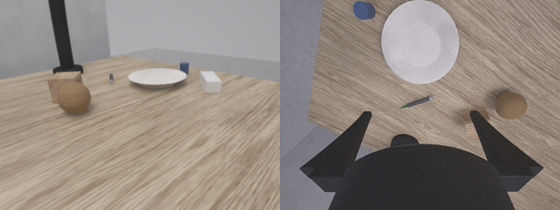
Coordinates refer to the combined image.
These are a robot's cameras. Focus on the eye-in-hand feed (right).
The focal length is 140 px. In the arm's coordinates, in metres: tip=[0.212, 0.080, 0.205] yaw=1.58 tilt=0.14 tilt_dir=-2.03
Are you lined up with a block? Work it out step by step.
Block: at (469, 122)
Where the gripper would land: (431, 56)
Offset right in the image ≈ 0.089 m
Offset up in the image ≈ -0.126 m
Image right, in the arm's axes = (cos(yaw), sin(yaw)) = (cos(1.58), sin(1.58)) = (-0.009, 1.000)
Image up, in the arm's axes = (-sin(yaw), cos(yaw)) = (-1.000, -0.009)
Move = offset right · image right + offset up · image up = 0.089 · (-0.009, 1.000) + (-0.126) · (-1.000, -0.009) = (0.125, 0.090) m
New position = tip + move = (0.212, 0.080) + (0.125, 0.090) = (0.337, 0.170) m
Length of the move = √(0.125² + 0.090²) = 0.154 m
Lined up (within 0.02 m)? 0.154 ≥ 0.02, so no
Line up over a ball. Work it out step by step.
Ball: at (511, 106)
Where the gripper would land: (431, 56)
Offset right in the image ≈ 0.157 m
Offset up in the image ≈ -0.076 m
Image right, in the arm's axes = (cos(yaw), sin(yaw)) = (cos(1.58), sin(1.58)) = (-0.009, 1.000)
Image up, in the arm's axes = (-sin(yaw), cos(yaw)) = (-1.000, -0.009)
Move = offset right · image right + offset up · image up = 0.157 · (-0.009, 1.000) + (-0.076) · (-1.000, -0.009) = (0.075, 0.158) m
New position = tip + move = (0.212, 0.080) + (0.075, 0.158) = (0.287, 0.238) m
Length of the move = √(0.075² + 0.158²) = 0.175 m
Lined up to begin with (within 0.02 m)? 0.175 ≥ 0.02, so no
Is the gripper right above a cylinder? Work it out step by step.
Cylinder: at (364, 10)
Where the gripper would land: (431, 56)
Offset right in the image ≈ -0.109 m
Offset up in the image ≈ 0.075 m
Image right, in the arm's axes = (cos(yaw), sin(yaw)) = (cos(1.58), sin(1.58)) = (-0.009, 1.000)
Image up, in the arm's axes = (-sin(yaw), cos(yaw)) = (-1.000, -0.009)
Move = offset right · image right + offset up · image up = -0.109 · (-0.009, 1.000) + 0.075 · (-1.000, -0.009) = (-0.074, -0.110) m
New position = tip + move = (0.212, 0.080) + (-0.074, -0.110) = (0.138, -0.030) m
Length of the move = √((-0.074)² + (-0.110)²) = 0.133 m
Lined up (within 0.02 m)? 0.133 ≥ 0.02, so no
